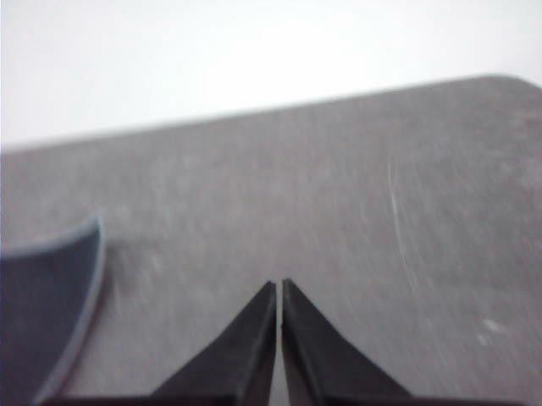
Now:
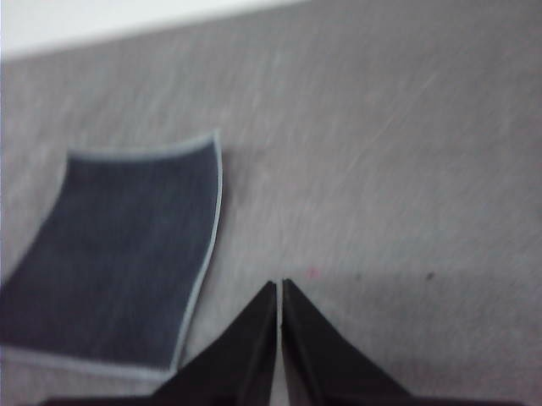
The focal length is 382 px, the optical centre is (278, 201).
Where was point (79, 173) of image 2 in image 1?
out of view
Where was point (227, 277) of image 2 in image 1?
[87, 381]
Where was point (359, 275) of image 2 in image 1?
hidden
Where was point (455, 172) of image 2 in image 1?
[353, 250]
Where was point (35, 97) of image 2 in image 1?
out of view
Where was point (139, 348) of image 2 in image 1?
out of view
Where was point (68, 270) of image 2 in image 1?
out of view
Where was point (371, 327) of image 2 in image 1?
out of view
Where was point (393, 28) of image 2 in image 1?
[293, 145]
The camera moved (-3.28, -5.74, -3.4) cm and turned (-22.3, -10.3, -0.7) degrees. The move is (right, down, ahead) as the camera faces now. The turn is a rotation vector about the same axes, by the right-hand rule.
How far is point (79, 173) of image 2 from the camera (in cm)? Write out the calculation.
Match in image 1: out of view, so can't triangulate
Depth by eye ≈ 47.4 cm
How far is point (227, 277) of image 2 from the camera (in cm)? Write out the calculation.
Match in image 1: (87, 381)
Lens distortion: small
With the camera's turn undone = (87, 381) rotated by (22.3, 10.3, 0.7) degrees = (179, 213)
Parallax in y = 213 − 277 = -64 px
Pixels from centre = 213 − 201 = 12 px
Depth = (focal length × move down − pixels from centre × move ahead) ÷ parallax = (382 × (-5.74) − 12 × (-3.4)) ÷ (-64) = (-2192.68 − (-40.8)) ÷ (-64) = -2151.88 ÷ (-64) = 33.6 cm
